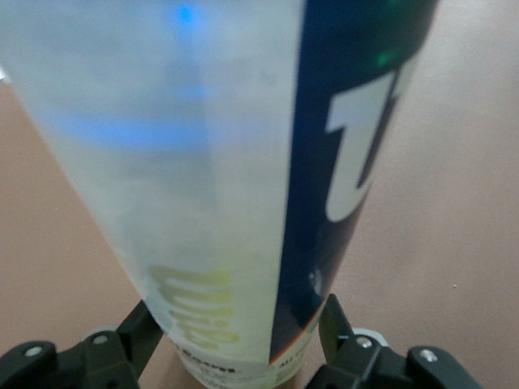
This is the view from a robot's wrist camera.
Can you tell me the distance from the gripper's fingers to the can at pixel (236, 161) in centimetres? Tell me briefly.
roughly 12.5 centimeters
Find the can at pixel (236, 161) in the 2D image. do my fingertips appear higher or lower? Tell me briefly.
The fingertips are lower in the 2D image.
